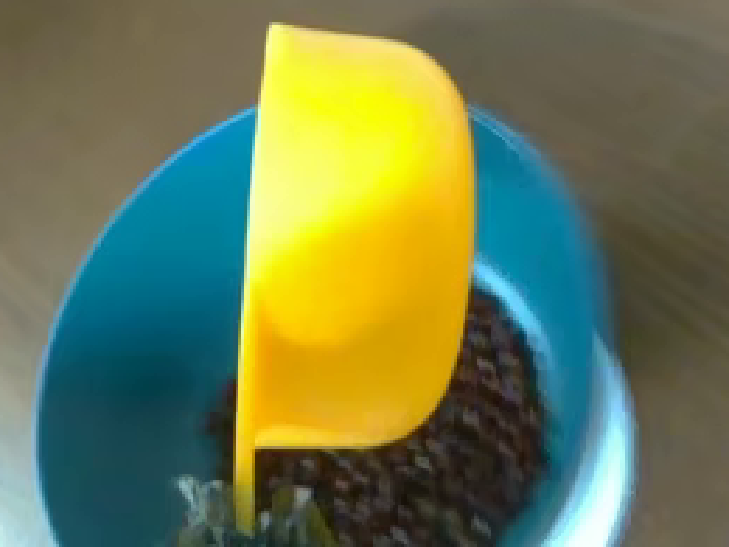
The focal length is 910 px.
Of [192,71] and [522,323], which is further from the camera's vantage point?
[192,71]

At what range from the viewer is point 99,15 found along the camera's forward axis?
52.0cm

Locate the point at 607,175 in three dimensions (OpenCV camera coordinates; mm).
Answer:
(89, -37, 347)

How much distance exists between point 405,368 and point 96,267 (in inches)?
8.01

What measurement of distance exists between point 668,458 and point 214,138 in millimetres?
174

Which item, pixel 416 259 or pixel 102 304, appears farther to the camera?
pixel 102 304

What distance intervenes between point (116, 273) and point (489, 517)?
5.43 inches

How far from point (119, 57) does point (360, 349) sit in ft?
1.42

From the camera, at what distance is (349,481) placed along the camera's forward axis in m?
0.29

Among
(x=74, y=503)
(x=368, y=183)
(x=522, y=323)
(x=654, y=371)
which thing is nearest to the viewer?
(x=368, y=183)

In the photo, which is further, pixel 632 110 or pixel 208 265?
pixel 632 110

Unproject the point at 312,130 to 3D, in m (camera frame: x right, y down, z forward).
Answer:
(-0.006, -0.017, 0.107)

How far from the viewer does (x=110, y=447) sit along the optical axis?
0.29 metres

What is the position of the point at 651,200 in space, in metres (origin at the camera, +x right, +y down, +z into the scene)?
(0.101, -0.027, 0.336)

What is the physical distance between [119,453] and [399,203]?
209mm

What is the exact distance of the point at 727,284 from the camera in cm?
31.4

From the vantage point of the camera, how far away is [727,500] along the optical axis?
0.29 meters

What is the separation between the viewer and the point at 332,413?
0.11m

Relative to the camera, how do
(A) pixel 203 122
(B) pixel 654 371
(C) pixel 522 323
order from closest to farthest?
(C) pixel 522 323, (B) pixel 654 371, (A) pixel 203 122

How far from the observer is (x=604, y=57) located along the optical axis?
37.0cm

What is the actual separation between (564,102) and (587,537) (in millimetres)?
171

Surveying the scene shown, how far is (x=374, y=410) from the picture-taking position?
110mm

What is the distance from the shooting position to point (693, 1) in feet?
1.19
